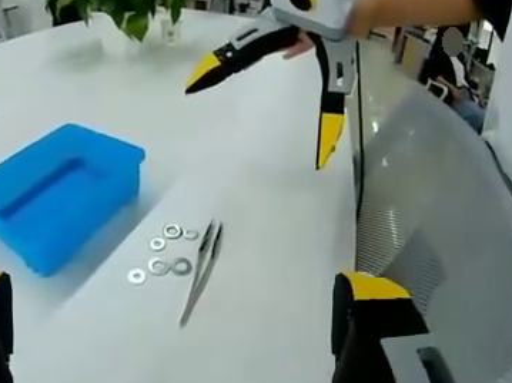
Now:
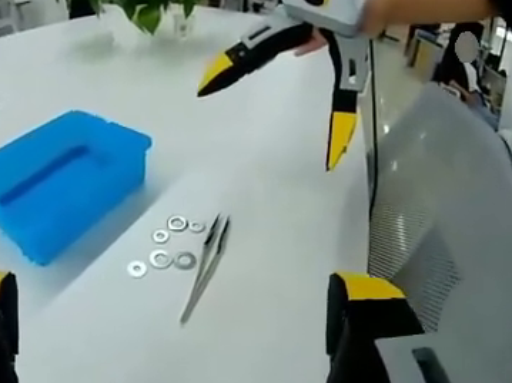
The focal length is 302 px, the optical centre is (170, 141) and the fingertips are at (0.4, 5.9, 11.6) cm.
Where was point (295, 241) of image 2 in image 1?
[287, 244]
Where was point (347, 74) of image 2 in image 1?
[334, 77]
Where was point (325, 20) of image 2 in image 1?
[313, 24]
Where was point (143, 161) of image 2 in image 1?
[137, 173]
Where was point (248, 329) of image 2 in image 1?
[244, 330]
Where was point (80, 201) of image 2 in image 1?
[80, 214]
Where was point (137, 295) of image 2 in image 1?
[137, 301]
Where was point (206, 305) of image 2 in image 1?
[203, 308]
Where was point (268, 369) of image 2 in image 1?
[264, 367]
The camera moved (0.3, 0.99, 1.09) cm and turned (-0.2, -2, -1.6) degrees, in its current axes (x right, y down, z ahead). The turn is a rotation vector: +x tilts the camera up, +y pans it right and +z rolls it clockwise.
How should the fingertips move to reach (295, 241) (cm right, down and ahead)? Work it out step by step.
In image 1: (287, 244)
Lens distortion: too large to triangulate
Estimated depth ≈ 26.1 cm
Right of the camera ≈ 12.1 cm
Down from the camera ≈ 9.6 cm
Offset = (right, down, depth) − fingertips = (12.1, 9.6, 26.1) − (0.4, 5.9, 11.6) = (11.7, 3.7, 14.5) cm
If I closed now, would that point be between the fingertips? no
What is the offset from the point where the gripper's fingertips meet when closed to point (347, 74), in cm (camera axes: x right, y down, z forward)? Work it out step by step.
In image 1: (334, 77)
Lens distortion: too large to triangulate
Estimated depth ≈ 22.6 cm
Right of the camera ≈ 15.5 cm
Down from the camera ≈ -5.9 cm
Offset = (right, down, depth) − fingertips = (15.5, -5.9, 22.6) − (0.4, 5.9, 11.6) = (15.1, -11.8, 11.0) cm
If I closed now, would that point be between the fingertips? no
